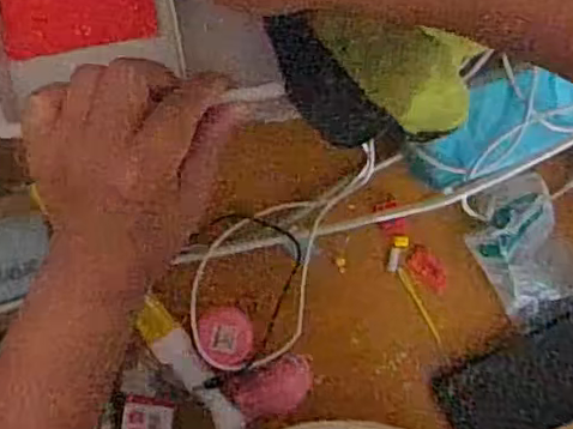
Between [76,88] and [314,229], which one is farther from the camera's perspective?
[314,229]

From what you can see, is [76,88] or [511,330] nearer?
[76,88]

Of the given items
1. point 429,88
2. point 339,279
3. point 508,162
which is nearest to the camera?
point 429,88

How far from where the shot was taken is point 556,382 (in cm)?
63.0

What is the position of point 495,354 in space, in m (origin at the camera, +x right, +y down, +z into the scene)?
(0.172, 0.114, 0.623)

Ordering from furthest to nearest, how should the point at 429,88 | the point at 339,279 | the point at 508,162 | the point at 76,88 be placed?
the point at 339,279 → the point at 508,162 → the point at 429,88 → the point at 76,88

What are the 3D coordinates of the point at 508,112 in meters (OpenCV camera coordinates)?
(0.164, -0.077, 0.539)

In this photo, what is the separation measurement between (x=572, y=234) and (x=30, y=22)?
0.489m

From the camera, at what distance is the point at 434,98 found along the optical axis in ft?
1.399

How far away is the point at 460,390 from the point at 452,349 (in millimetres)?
35

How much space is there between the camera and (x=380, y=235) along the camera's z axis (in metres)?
0.609

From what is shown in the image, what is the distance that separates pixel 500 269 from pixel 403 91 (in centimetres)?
22.5

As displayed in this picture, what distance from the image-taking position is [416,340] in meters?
0.625

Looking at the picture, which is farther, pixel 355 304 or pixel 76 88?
pixel 355 304

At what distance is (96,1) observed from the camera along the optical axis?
356 millimetres

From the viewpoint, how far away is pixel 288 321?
584 millimetres

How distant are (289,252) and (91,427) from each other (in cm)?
20.5

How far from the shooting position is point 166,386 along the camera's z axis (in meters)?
0.566

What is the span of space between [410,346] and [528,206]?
0.500 feet

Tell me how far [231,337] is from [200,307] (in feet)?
0.113

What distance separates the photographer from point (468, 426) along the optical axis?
2.062ft

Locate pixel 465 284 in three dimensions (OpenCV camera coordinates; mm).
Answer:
(148, 57, 619)

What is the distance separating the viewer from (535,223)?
588 millimetres
